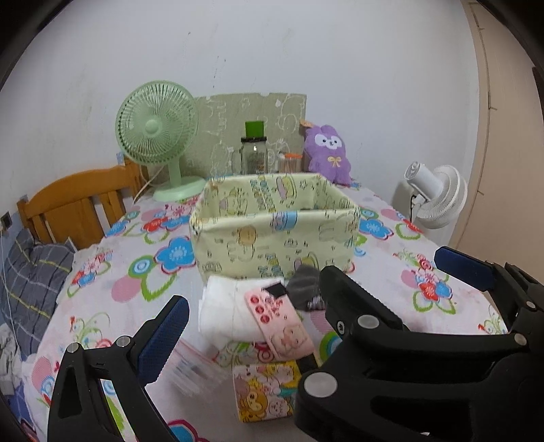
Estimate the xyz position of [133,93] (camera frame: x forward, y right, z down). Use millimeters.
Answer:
(307, -319, -328)

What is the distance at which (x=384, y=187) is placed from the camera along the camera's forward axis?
0.794 meters

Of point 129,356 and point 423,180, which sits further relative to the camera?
point 423,180

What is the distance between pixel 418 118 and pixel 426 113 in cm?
7.1

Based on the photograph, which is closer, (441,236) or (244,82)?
(244,82)

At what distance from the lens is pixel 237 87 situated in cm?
52.7

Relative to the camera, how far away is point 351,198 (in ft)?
1.679

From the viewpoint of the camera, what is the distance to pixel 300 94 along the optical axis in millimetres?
564

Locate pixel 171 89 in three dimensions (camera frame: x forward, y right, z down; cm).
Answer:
(33.5, -22.8, -32.7)

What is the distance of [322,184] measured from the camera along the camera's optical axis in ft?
1.069

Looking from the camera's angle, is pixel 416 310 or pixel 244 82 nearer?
pixel 416 310

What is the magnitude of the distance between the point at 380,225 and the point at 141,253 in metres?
0.461

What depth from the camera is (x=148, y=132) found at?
0.361 meters

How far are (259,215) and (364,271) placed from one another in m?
0.176

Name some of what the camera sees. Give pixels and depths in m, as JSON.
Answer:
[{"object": "pink packet", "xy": [279, 322], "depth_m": 0.186}, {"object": "folded white cloth", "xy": [227, 316], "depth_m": 0.190}]

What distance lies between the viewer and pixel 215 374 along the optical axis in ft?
0.529

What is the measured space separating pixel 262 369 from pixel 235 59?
74.6cm

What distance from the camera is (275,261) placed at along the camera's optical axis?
24.5 centimetres
